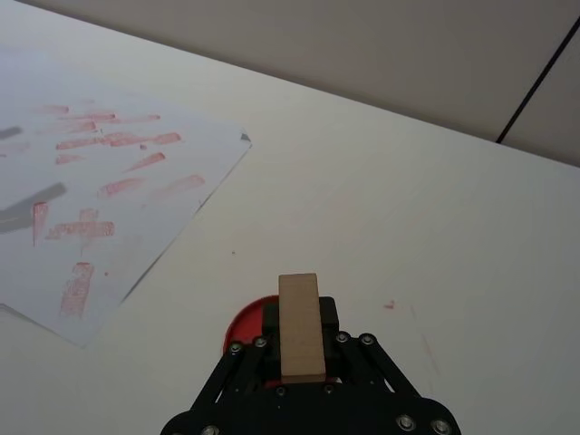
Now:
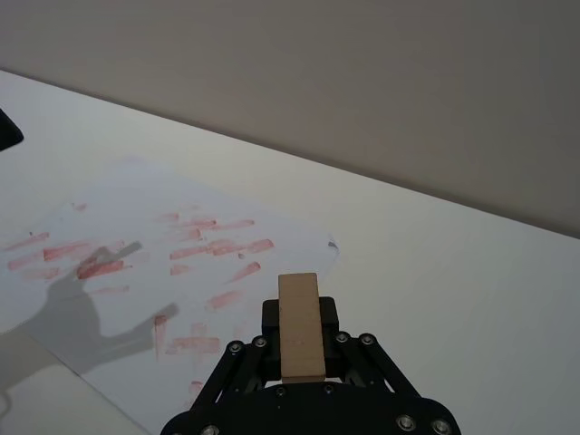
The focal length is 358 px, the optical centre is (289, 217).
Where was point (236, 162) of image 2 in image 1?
[141, 61]
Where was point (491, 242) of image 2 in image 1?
[402, 140]
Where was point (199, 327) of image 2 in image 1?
[90, 213]
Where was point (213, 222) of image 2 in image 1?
[111, 116]
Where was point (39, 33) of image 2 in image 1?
out of view
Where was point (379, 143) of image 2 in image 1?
[296, 42]
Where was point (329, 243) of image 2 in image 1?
[242, 136]
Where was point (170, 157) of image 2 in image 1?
[61, 51]
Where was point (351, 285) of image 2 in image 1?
[263, 173]
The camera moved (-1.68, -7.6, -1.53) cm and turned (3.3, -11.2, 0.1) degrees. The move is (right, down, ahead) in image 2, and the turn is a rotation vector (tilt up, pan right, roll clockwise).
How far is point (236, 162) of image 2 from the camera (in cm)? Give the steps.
Match in image 1: (141, 61)
Lens distortion: small
With the camera's turn undone = (141, 61) rotated by (-3.3, 11.2, -0.1) degrees = (220, 93)
Disparity in y = 93 - 162 = -69 px
Pixels from centre = 93 - 217 = -124 px
Depth = (focal length * move down - pixels from centre * move ahead) / disparity = (358 * (-7.6) - (-124) * (-1.53)) / (-69) = (-2720.8 - 189.72) / (-69) = -2910.52 / (-69) = 42.2 cm
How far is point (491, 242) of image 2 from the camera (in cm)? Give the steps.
Match in image 1: (402, 140)
Lens distortion: small
With the camera's turn undone = (402, 140) rotated by (-3.3, 11.2, -0.1) degrees = (483, 155)
Disparity in y = 155 - 242 = -87 px
Pixels from centre = 155 - 217 = -62 px
Depth = (focal length * move down - pixels from centre * move ahead) / disparity = (358 * (-7.6) - (-62) * (-1.53)) / (-87) = (-2720.8 - 94.86) / (-87) = -2815.66 / (-87) = 32.4 cm
